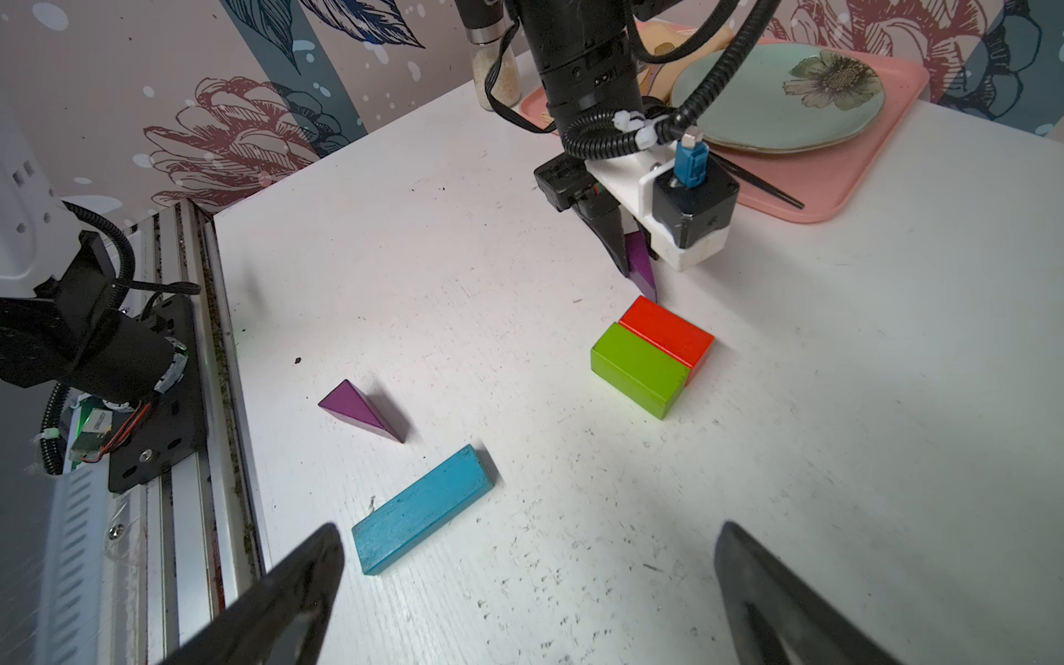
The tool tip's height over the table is 6 in.
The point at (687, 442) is 0 in above the table.
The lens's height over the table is 10 in.
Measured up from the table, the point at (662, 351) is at 1 in.
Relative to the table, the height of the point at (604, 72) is 6 in.
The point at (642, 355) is 1 in above the table.
